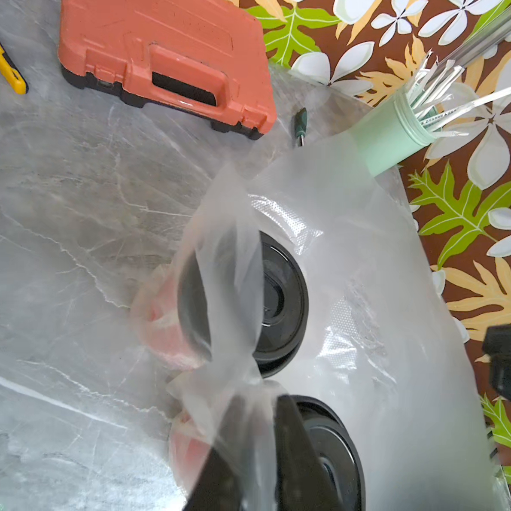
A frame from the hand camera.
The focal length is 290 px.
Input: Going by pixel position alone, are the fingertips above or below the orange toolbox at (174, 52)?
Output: In the photo, the fingertips are below the orange toolbox at (174, 52).
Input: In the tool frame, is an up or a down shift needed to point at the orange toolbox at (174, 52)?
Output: You'd move up.
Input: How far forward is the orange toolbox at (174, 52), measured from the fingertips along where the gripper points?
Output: 35.1 cm ahead.
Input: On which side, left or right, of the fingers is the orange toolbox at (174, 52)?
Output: Confirmed: left.
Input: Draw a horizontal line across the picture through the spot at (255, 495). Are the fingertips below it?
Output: No.
